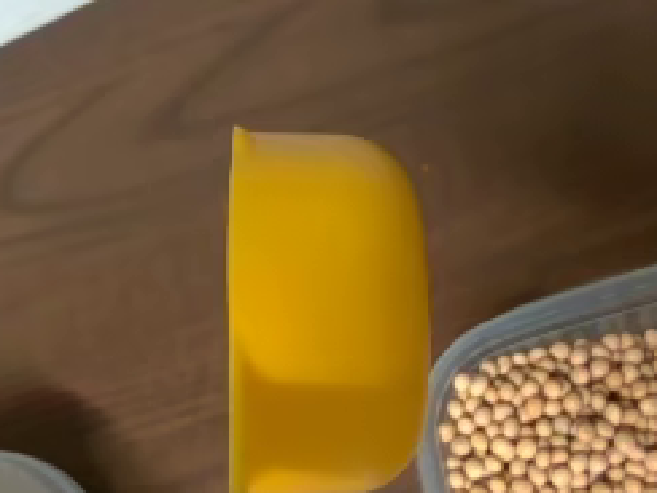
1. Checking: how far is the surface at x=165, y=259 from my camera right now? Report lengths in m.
Approximately 0.440 metres.
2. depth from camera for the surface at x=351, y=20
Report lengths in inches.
Approximately 18.1 inches.
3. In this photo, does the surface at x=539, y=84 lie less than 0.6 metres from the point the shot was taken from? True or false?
True.
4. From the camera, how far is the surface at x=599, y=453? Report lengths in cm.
Approximately 29.0 centimetres.
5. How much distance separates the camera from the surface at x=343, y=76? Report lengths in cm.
Approximately 44.9 centimetres.
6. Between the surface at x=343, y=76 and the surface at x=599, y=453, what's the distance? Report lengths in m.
Approximately 0.234 metres.
